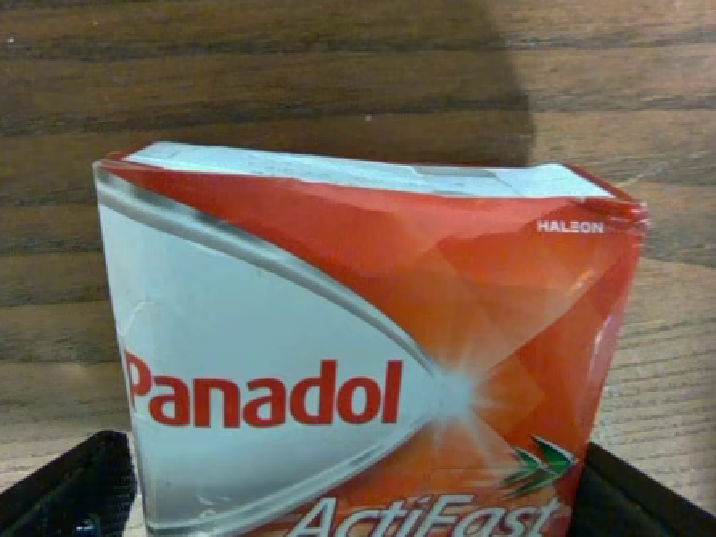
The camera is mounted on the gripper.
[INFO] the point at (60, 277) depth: 3.7 in
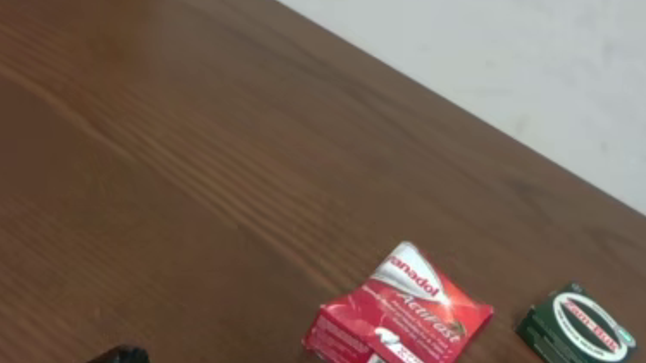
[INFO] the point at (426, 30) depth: 24.1 in
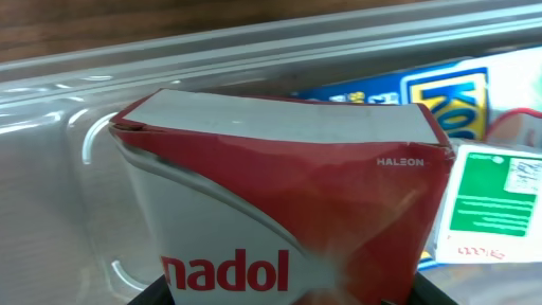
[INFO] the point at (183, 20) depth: 6.7 in
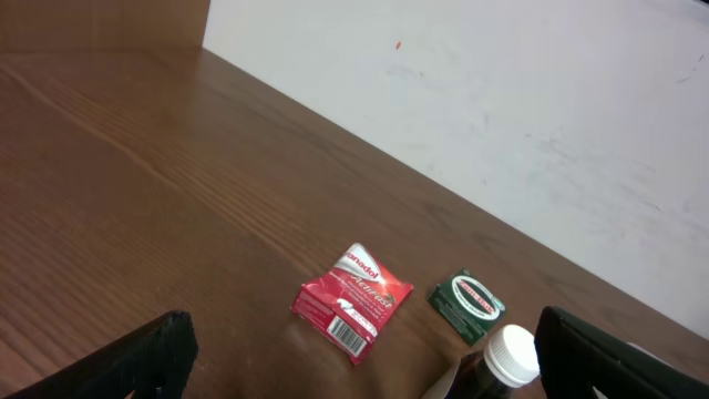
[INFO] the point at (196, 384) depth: 9.0 in
